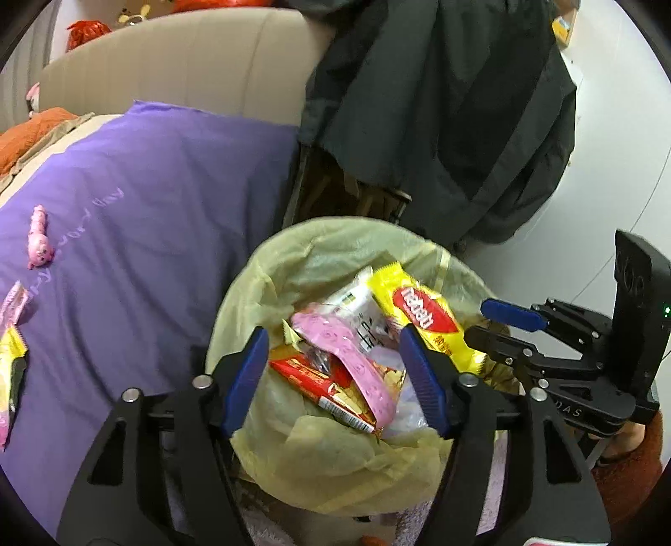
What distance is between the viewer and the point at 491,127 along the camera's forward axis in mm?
349

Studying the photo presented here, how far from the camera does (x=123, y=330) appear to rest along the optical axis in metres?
0.158

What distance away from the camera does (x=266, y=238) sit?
323 millimetres

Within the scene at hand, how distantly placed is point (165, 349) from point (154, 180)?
266 millimetres

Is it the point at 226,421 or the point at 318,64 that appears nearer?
the point at 226,421

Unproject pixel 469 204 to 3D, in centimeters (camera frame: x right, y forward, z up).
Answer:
(26.9, 44.5, 12.5)

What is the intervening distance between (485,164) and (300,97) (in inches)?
18.27

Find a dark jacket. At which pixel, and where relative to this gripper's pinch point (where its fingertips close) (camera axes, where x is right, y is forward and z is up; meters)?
(440, 105), offset (0.214, 0.272, 0.356)

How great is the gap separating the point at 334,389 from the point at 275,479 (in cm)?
8.4

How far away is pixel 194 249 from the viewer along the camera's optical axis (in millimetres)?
240

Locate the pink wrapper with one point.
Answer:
(336, 340)

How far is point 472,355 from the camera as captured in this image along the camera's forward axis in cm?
18.6

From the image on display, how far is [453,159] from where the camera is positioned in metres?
0.409

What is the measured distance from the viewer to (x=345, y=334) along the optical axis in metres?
0.171

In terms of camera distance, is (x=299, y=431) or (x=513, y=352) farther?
(x=513, y=352)

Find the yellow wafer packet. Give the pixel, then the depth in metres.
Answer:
(424, 319), 0.195 metres

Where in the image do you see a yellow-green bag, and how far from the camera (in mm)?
(319, 240), 224 mm

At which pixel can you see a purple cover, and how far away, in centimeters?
[147, 231], 23.5 centimeters

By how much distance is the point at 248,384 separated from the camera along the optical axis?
0.281ft

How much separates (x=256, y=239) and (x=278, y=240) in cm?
11.4

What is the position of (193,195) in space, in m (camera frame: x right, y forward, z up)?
(-0.180, 0.288, 0.094)

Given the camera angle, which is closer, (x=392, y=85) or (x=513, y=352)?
(x=513, y=352)
